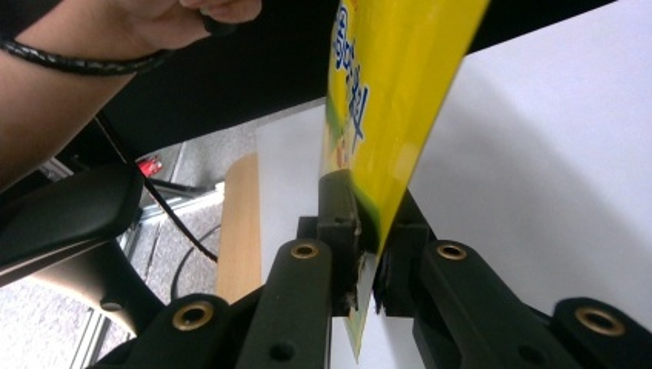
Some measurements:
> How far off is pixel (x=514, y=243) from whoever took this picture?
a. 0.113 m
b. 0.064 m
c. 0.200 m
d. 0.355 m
c. 0.200 m
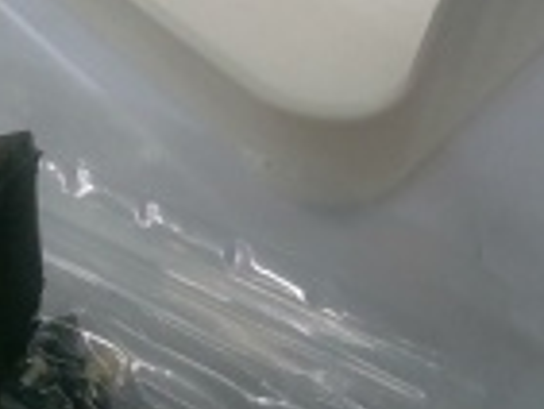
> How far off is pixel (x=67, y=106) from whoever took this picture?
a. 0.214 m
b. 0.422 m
a. 0.214 m
